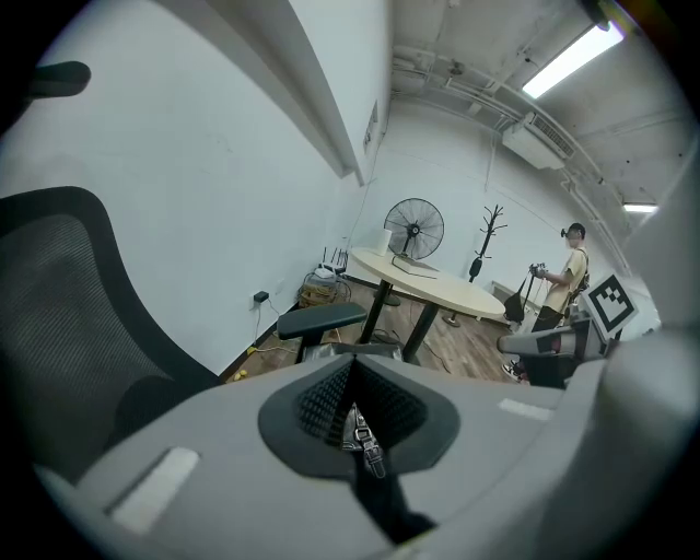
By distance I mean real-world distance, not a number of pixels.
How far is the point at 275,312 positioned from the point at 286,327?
838 mm

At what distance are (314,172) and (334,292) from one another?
962 mm

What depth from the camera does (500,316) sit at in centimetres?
56.1

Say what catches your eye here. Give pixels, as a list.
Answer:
- small metal fitting (366, 451)
- person (568, 273)
- black strap (386, 504)

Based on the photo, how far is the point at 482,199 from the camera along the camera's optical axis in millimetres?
1923

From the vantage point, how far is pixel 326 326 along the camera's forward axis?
15.48 inches

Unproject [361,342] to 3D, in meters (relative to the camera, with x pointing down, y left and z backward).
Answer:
(0.518, -0.082, -1.290)

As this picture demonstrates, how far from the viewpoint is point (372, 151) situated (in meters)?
1.770

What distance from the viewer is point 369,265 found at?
0.703 meters

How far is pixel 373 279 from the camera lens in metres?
2.586

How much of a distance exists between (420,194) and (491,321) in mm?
2562

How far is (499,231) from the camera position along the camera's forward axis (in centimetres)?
200.3

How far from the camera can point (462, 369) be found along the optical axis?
4.028 ft

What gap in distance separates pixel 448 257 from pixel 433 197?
2.957ft

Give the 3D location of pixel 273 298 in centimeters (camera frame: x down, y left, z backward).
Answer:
(12.3, 51.0, -102.6)

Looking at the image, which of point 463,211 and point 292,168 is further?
point 463,211

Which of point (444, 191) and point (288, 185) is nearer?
point (288, 185)

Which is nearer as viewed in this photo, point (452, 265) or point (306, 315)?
point (306, 315)
